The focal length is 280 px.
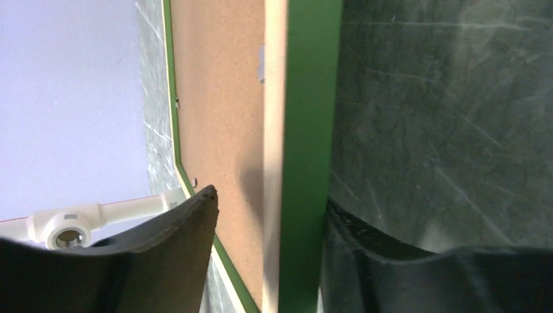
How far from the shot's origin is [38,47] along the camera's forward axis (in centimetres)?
49.4

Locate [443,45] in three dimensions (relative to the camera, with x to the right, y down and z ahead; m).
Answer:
(0.071, -0.047, 0.117)

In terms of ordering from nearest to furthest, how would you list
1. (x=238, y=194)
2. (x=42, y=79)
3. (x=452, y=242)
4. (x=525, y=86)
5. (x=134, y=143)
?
(x=525, y=86)
(x=452, y=242)
(x=238, y=194)
(x=42, y=79)
(x=134, y=143)

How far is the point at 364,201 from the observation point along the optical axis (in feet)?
0.54

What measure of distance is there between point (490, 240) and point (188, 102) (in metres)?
0.27

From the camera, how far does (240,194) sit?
6.75 inches

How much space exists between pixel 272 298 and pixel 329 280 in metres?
0.03

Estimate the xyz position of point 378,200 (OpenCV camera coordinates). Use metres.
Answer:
(0.057, 0.023, 0.156)

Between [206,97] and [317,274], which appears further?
[206,97]

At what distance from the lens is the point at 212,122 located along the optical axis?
21.7 centimetres

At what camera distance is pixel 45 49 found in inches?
19.74

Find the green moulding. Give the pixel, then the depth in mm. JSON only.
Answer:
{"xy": [310, 130], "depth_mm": 94}

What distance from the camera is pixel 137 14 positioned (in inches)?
21.35

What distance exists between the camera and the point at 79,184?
635mm

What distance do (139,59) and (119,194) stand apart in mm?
336

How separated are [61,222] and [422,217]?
1.100 feet

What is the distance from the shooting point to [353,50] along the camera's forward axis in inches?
6.05

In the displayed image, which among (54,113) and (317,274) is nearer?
(317,274)
